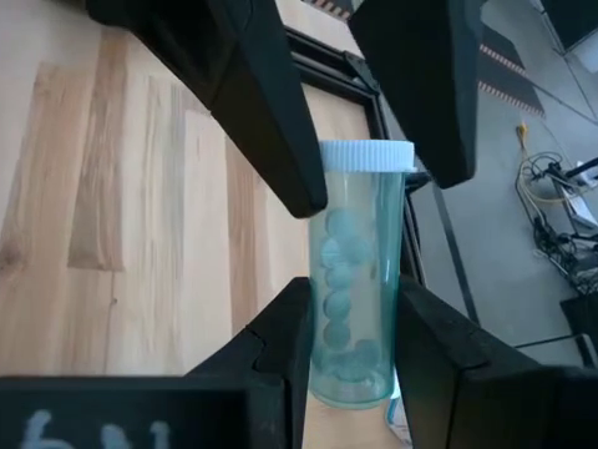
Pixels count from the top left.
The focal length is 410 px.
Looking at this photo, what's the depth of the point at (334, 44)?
64.1 centimetres
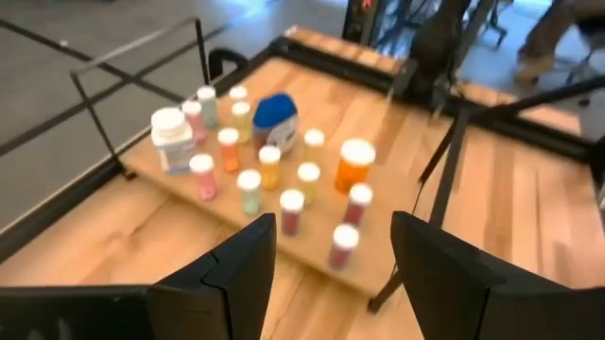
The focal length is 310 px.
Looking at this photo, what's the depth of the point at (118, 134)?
166.6 centimetres
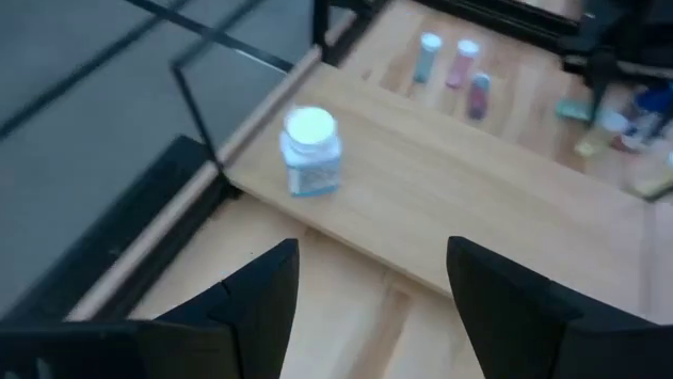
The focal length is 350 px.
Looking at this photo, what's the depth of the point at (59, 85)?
155.8 centimetres
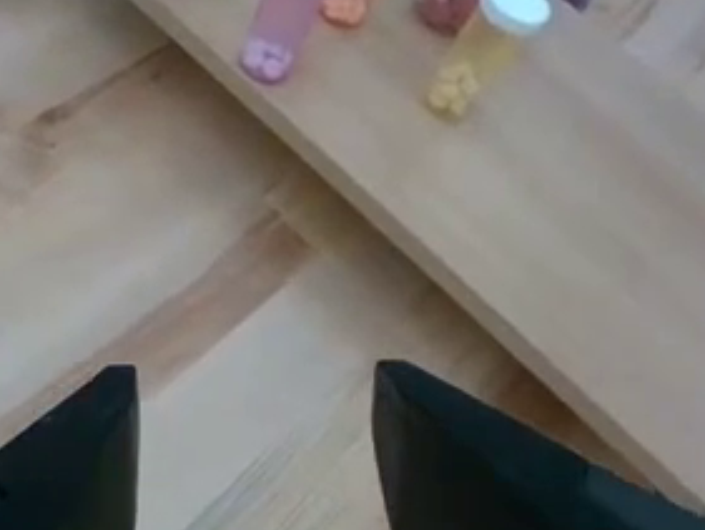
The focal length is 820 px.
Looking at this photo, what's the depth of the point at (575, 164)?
39.5 centimetres
